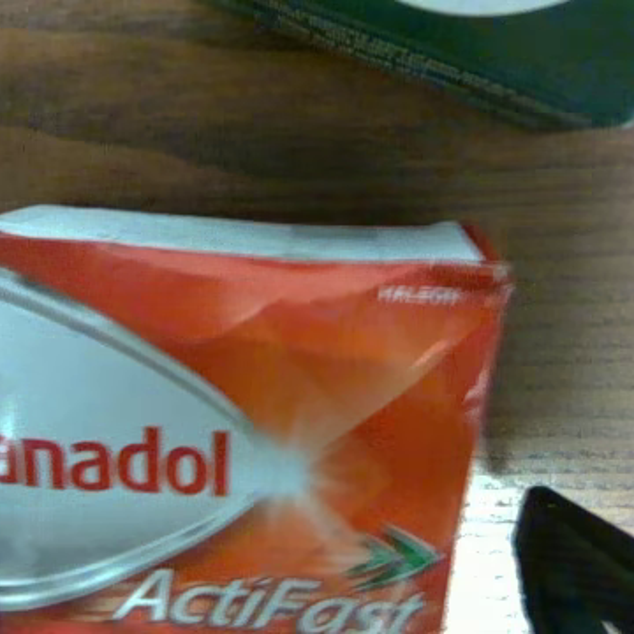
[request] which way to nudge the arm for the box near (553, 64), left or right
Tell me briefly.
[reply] Right, as far as I can tell.
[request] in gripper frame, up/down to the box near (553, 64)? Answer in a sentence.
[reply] You need 7.0 cm up.
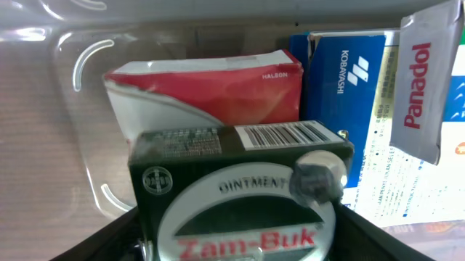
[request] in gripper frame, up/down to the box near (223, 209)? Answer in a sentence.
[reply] You need 2.3 cm up.
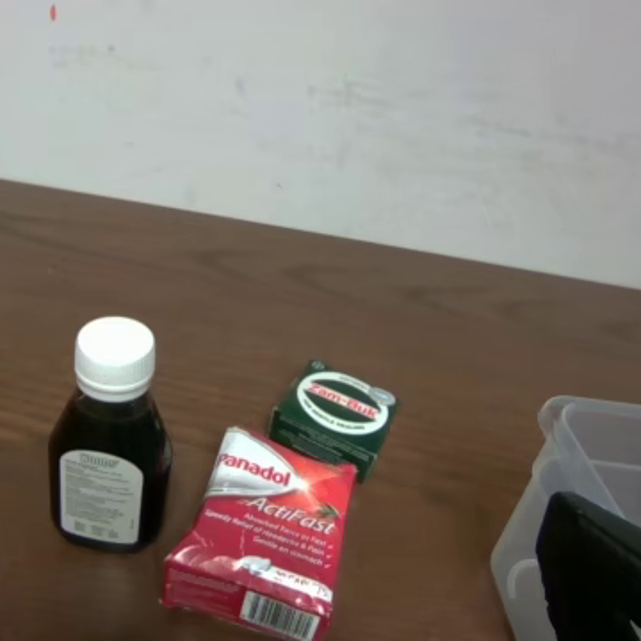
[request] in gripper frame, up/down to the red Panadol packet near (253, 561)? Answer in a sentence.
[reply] You need 12.0 cm down.
